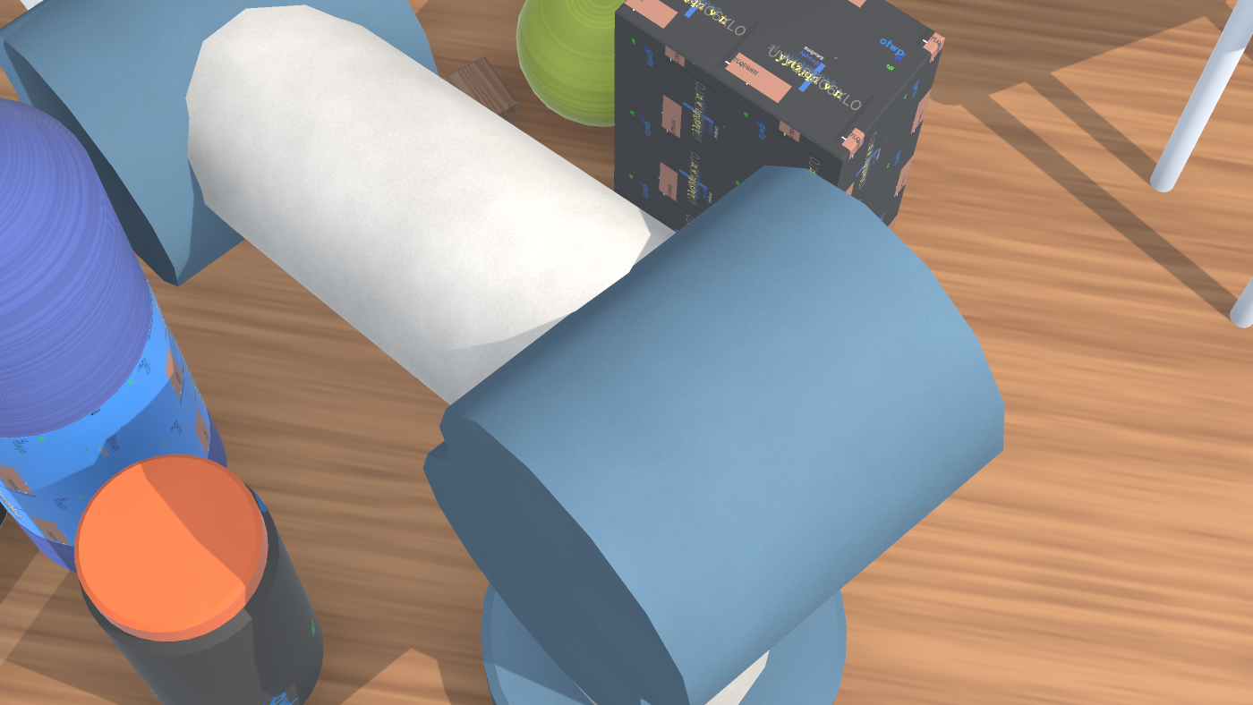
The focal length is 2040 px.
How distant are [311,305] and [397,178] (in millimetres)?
276

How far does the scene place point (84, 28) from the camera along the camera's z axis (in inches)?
27.02

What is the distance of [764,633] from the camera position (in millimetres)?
548

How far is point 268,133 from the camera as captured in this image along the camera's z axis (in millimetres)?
658

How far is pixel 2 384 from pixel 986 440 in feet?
1.027

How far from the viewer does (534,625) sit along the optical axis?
26.12 inches

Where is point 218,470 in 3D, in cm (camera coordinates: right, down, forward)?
(-14.0, 4.0, 70.0)

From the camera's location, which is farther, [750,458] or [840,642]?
[840,642]

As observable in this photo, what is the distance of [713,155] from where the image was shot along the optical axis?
800mm

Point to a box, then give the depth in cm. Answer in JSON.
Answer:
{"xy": [766, 98], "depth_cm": 74.7}

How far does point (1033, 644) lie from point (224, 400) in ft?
1.155

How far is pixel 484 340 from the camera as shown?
0.588 meters

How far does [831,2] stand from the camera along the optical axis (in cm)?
76.4

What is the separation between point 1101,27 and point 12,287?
53.9 cm

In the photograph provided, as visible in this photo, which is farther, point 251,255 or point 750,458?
point 251,255

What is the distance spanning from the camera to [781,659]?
78.9cm

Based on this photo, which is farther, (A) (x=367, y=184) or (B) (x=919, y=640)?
(B) (x=919, y=640)

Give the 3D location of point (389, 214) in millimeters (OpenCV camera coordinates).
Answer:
(-72, -42, 619)
